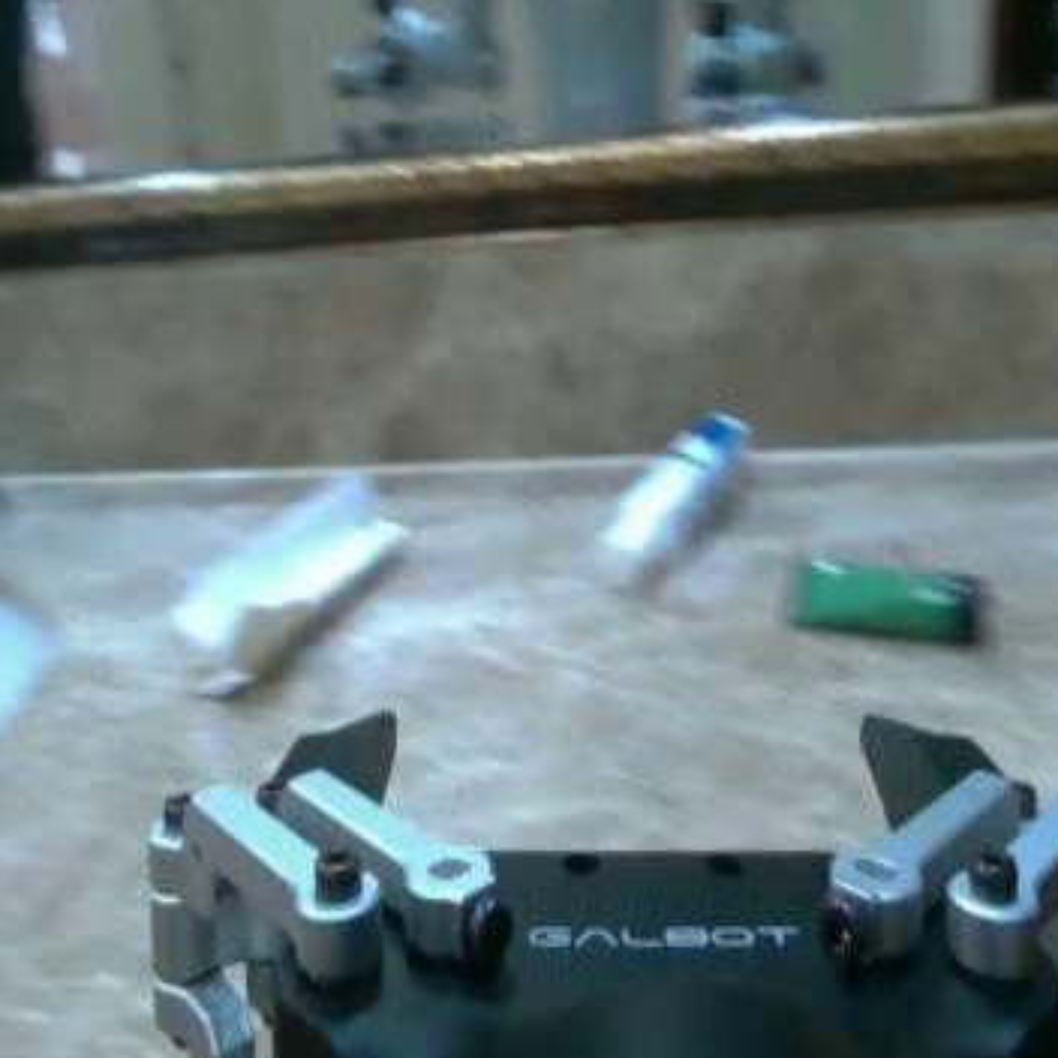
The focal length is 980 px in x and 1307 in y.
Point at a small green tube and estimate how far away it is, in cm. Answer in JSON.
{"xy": [888, 599], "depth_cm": 50.5}
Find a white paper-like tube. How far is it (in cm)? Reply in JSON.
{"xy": [296, 581], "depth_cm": 55.6}
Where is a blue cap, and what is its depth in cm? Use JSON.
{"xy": [722, 431], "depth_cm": 63.6}
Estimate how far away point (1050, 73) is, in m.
1.633
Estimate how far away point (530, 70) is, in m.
1.323
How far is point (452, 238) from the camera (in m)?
0.712
